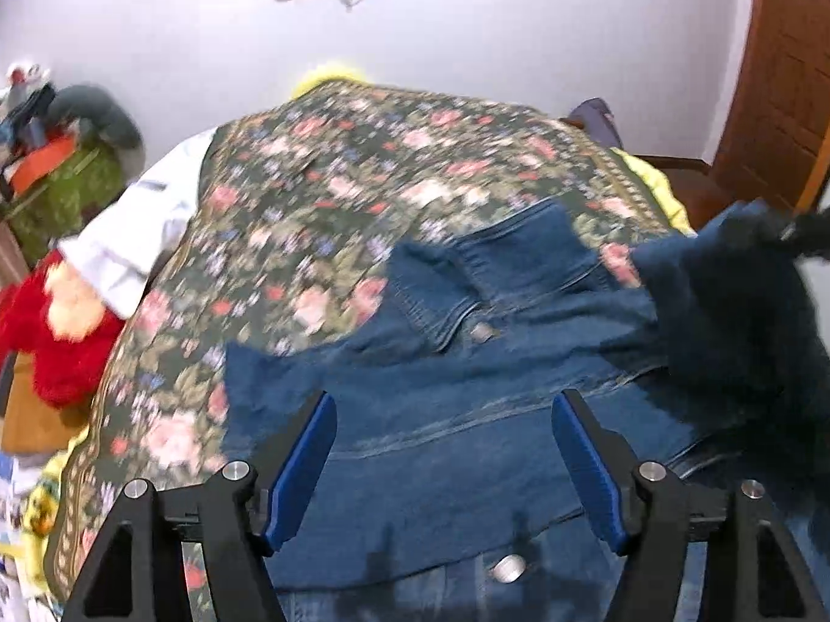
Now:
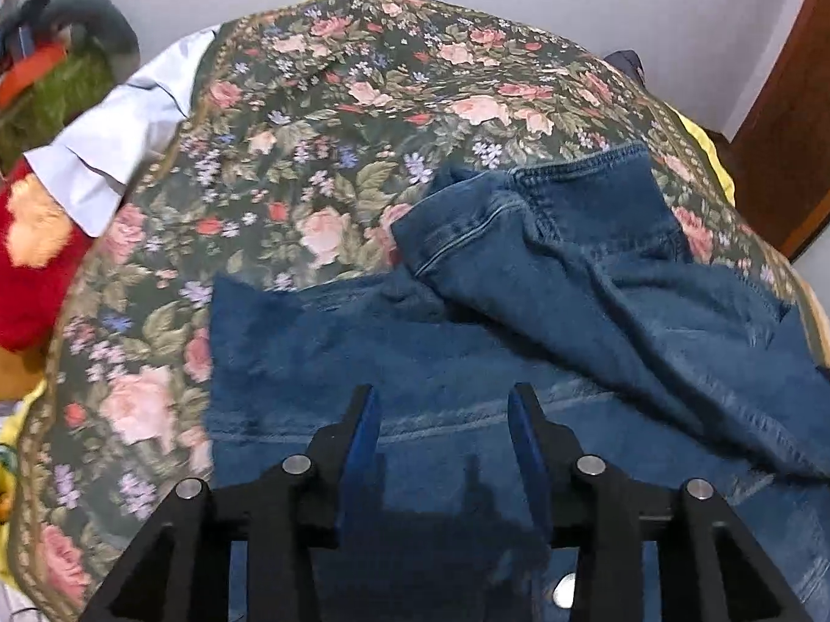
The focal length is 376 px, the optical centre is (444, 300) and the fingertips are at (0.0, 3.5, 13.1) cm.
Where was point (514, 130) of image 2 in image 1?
[454, 206]
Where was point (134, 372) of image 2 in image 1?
[167, 416]
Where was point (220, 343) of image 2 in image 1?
[232, 391]
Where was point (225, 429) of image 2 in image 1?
[236, 451]
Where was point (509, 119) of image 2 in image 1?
[450, 197]
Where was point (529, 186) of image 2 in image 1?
[461, 251]
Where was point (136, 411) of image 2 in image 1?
[169, 444]
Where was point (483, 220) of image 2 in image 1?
[427, 284]
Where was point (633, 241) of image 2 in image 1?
[557, 281]
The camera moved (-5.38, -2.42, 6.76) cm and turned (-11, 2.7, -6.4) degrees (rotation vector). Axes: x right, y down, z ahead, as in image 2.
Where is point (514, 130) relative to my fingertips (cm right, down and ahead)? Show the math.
Same point in image 1: (454, 206)
Lens distortion: too large to triangulate
Depth ≈ 30.2 cm
Right of the camera ≈ 6.1 cm
Down from the camera ≈ -14.9 cm
From the fingertips = (right, down, depth) − fingertips = (6.1, -14.9, 30.2) − (0.0, 3.5, 13.1) = (6.1, -18.4, 17.1) cm
Between the fingers? no
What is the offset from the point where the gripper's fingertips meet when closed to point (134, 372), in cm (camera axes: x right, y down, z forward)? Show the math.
Same point in image 1: (167, 416)
Lens distortion: too large to triangulate
Depth ≈ 18.8 cm
Right of the camera ≈ -21.2 cm
Down from the camera ≈ 5.0 cm
From the fingertips = (right, down, depth) − fingertips = (-21.2, 5.0, 18.8) − (0.0, 3.5, 13.1) = (-21.2, 1.5, 5.7) cm
Between the fingers? no
